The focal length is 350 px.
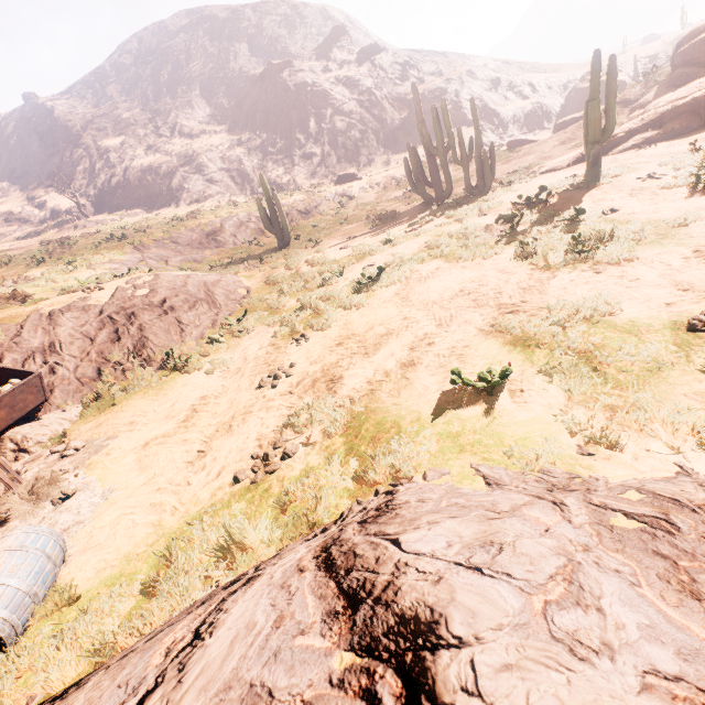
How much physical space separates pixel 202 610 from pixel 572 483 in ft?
7.74

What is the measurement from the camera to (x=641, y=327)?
14.3ft

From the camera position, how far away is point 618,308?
4836 mm

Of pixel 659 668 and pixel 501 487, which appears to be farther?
pixel 501 487

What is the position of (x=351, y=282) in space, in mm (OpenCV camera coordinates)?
(-16, -2026, 10211)

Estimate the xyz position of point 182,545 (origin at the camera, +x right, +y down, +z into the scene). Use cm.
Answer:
(-169, 192, 350)

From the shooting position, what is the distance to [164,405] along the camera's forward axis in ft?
23.1

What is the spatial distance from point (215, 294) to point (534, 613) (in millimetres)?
12441

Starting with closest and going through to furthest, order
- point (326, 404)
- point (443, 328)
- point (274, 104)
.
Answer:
point (326, 404), point (443, 328), point (274, 104)

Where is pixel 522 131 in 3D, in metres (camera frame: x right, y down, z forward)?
(19.36, -25.12, 40.09)

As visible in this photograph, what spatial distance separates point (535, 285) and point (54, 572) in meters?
7.65

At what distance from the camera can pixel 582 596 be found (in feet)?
3.23

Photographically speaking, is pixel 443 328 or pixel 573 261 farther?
pixel 573 261

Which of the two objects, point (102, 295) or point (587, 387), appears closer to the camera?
point (587, 387)

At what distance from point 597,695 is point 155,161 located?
65.2m

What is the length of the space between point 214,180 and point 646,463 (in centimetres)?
5475

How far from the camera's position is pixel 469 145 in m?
15.9

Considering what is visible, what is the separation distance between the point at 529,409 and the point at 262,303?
9.62 m

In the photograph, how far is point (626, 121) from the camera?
16.5 metres

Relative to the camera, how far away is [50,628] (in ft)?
9.86

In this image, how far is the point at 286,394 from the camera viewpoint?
19.1ft

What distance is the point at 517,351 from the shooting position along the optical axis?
474cm

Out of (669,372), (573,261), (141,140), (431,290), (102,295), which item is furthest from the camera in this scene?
(141,140)
